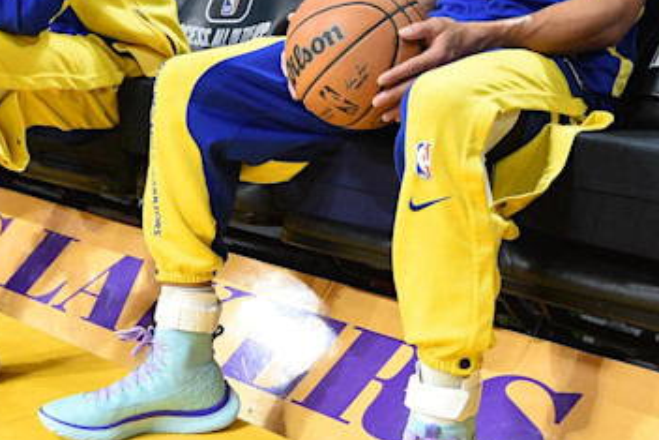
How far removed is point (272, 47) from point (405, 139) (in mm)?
589

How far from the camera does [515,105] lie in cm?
198

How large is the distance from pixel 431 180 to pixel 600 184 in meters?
0.34

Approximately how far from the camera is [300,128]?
7.87ft

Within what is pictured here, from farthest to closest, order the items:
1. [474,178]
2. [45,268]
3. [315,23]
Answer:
[45,268] > [315,23] > [474,178]

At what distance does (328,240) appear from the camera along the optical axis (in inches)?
99.5

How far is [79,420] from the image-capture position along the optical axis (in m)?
2.32

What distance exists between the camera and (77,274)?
3220 mm

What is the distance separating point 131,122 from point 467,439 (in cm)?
137

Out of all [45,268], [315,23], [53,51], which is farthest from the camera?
[45,268]

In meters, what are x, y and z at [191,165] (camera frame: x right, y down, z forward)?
(-0.26, -0.10, 2.29)

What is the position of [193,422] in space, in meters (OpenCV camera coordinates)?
(-0.26, 0.39, 2.37)

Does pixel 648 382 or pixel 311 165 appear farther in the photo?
pixel 311 165

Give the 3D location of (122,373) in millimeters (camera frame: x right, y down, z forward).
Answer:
(-470, 346, 2765)

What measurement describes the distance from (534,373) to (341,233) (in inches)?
19.5

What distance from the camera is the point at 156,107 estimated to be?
233 cm

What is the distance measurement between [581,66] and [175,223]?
833 mm

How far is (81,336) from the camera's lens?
3.05 m

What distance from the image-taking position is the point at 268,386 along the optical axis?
8.51 feet

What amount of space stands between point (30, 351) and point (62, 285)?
1.08ft

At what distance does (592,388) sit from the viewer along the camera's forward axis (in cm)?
215

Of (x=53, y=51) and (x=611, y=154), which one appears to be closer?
(x=611, y=154)

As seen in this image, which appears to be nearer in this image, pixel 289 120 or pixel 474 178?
pixel 474 178
